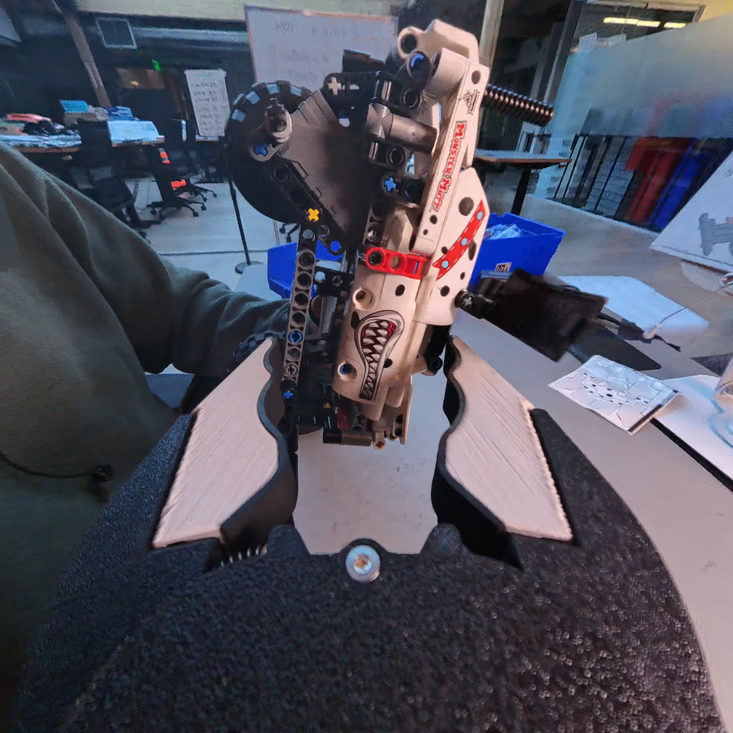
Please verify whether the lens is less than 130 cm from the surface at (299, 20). no
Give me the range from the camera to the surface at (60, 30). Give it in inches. 169.2 in
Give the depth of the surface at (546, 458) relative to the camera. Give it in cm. 7.5 cm
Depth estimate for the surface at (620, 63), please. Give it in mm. 3849 mm
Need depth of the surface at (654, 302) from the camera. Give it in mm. 1177 mm
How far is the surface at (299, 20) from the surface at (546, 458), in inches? 106.6 in
